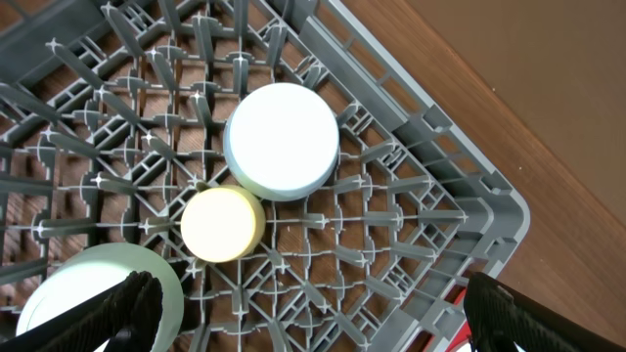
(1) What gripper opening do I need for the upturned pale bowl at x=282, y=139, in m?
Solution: 0.107 metres.
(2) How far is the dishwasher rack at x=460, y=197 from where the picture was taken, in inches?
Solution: 15.7 inches.
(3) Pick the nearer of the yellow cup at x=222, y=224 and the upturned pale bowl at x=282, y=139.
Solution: The yellow cup.
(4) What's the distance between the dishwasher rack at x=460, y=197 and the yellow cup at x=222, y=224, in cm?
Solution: 29.8 centimetres.
